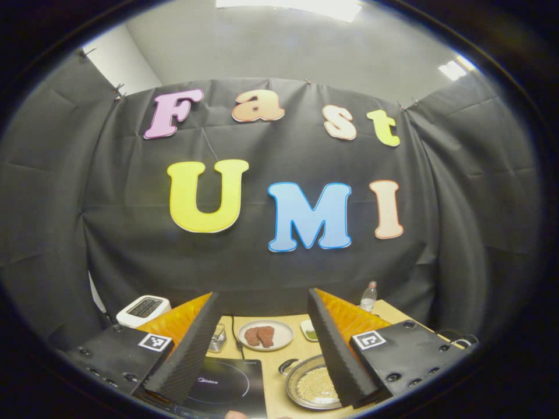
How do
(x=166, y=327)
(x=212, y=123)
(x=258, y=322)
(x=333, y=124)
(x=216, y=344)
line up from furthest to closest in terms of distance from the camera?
(x=333, y=124), (x=212, y=123), (x=258, y=322), (x=216, y=344), (x=166, y=327)

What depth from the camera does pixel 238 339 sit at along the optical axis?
0.523 m

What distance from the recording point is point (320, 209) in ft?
2.546

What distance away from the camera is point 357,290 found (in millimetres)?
794

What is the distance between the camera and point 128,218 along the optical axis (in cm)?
63.4

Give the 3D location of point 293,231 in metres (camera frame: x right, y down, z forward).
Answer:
(0.060, 0.102, 0.764)

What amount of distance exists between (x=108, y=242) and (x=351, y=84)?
2.362 m

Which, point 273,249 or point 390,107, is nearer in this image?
point 273,249

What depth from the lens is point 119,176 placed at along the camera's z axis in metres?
0.633

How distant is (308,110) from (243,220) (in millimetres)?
697

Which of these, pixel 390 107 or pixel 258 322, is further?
pixel 390 107

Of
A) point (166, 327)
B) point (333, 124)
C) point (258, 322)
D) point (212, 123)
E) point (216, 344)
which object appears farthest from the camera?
point (333, 124)

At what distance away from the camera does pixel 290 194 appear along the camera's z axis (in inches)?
29.83

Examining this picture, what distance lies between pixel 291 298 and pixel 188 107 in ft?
3.827

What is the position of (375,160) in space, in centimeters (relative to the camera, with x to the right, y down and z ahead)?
(50.4, -28.6, 84.2)

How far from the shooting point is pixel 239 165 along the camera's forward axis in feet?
2.412

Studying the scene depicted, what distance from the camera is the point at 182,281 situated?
677 mm

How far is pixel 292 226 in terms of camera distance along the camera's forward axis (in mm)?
760

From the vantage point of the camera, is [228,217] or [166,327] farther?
[228,217]

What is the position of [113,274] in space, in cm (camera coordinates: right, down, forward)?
(-82.1, 37.6, 59.9)

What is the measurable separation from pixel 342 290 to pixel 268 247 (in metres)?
0.445

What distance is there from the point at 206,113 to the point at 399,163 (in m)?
1.065

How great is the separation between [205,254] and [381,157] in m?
1.002
